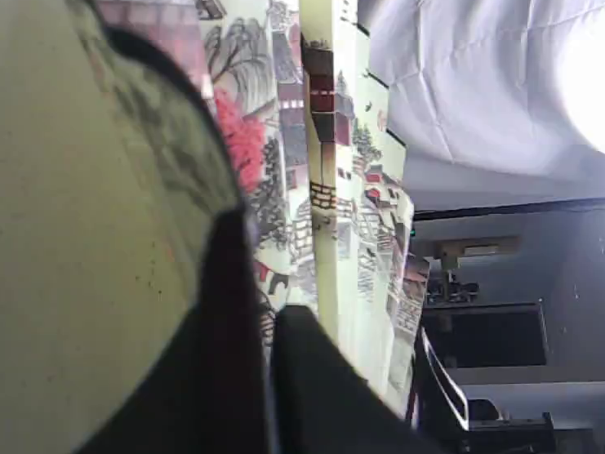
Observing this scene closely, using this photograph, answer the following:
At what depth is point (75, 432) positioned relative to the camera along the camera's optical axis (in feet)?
0.520

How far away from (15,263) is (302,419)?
7.8cm

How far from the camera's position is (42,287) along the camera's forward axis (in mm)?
148

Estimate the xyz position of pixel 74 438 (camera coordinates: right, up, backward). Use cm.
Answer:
(-4.9, -4.6, -15.9)

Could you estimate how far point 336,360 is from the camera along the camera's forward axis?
0.099m

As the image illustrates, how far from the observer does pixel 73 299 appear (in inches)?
6.26

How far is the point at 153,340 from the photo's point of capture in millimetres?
194

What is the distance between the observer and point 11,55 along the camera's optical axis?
14.0 centimetres

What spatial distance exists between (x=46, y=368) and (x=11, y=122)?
5.1cm

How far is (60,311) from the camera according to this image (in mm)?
154

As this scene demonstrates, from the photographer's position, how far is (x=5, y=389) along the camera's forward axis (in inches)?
5.28

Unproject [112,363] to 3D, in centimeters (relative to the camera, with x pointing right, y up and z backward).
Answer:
(-4.5, -3.3, -17.4)

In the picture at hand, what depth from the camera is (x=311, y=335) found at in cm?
10.8

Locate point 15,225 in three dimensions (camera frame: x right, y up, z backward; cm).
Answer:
(-5.6, 0.0, -13.9)

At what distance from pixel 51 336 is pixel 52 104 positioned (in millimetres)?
49

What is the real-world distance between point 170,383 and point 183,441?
0.045 feet
